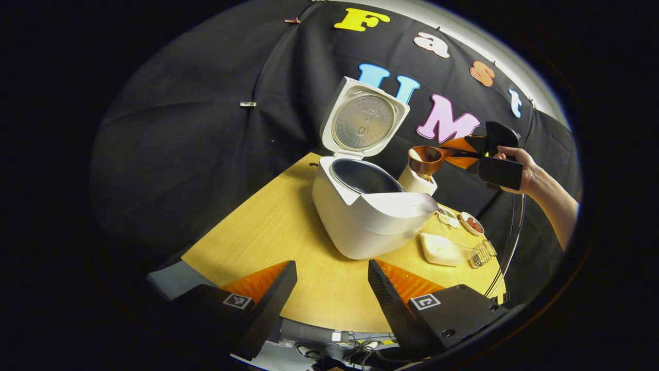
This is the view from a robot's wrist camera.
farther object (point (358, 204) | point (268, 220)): point (268, 220)
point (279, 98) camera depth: 0.70 m
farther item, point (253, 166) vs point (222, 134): point (253, 166)
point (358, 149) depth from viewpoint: 0.49 m
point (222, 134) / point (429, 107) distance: 1.04 m
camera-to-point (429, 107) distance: 0.64 m
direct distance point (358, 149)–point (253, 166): 0.64 m
